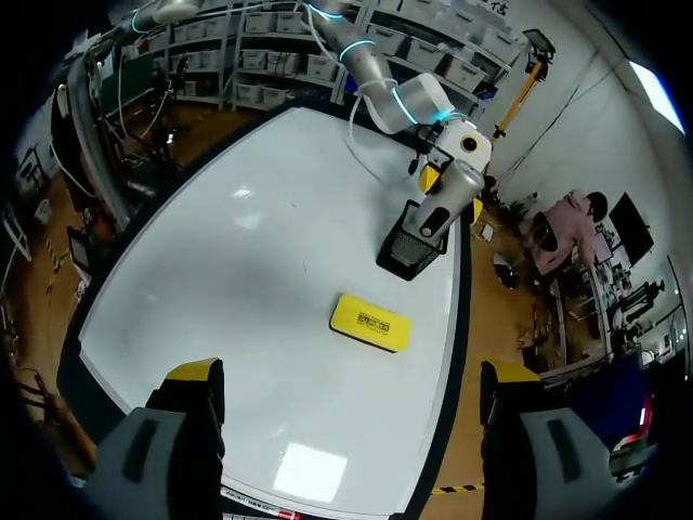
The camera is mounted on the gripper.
Measured from the camera, the probe located at (439,211) is 26.2 cm away.
Taking depth into account, the eraser located at (370,323) and the probe located at (439,211) are 17.0 cm apart.
The actual length of the eraser located at (370,323) is close to 11.4 cm.
The range from the camera to the eraser located at (370,323) is 30.1 cm.
